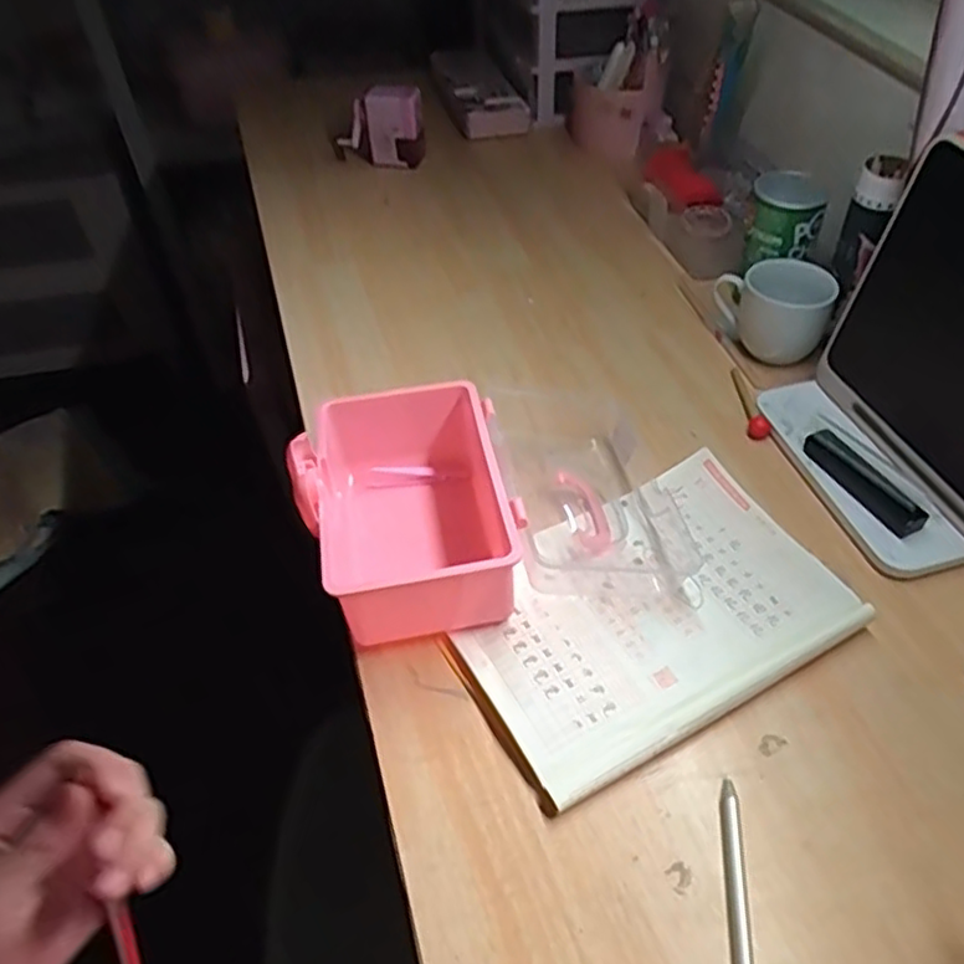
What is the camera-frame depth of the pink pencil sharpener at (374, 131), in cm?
97.2
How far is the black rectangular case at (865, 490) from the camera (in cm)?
60.3
